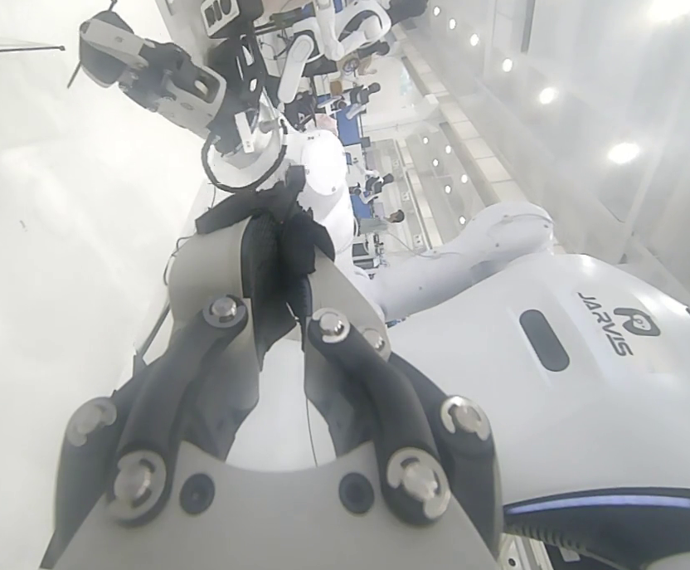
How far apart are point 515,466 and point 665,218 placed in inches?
185.44

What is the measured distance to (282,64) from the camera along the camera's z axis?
269.5cm

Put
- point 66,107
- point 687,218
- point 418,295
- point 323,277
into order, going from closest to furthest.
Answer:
point 323,277 < point 66,107 < point 418,295 < point 687,218

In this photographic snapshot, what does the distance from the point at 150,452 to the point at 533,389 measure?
404 millimetres

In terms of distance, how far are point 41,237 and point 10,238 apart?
0.111 ft

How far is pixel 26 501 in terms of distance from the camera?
31.2cm

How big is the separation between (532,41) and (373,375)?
19.566ft

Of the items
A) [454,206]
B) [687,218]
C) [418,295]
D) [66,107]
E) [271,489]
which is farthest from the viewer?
[454,206]

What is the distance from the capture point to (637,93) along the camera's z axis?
12.425ft

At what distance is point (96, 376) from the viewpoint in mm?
398

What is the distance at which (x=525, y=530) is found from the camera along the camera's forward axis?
42.8 cm

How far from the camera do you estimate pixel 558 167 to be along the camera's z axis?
4832mm

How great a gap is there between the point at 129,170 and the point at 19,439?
1.135 feet

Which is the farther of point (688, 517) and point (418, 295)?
point (418, 295)

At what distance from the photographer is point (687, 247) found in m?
3.958

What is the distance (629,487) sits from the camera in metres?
0.368

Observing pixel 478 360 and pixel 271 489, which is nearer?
pixel 271 489

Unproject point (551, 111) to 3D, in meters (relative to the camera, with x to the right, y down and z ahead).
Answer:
(2.489, -2.187, 4.735)

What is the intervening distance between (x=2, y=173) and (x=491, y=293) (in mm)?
545

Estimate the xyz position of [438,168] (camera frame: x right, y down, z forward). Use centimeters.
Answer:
(136.6, -182.4, 570.9)

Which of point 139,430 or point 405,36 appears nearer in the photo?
point 139,430

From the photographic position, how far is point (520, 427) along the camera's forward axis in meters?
0.396

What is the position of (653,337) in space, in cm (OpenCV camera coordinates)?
(27.3, 4.0, 39.8)
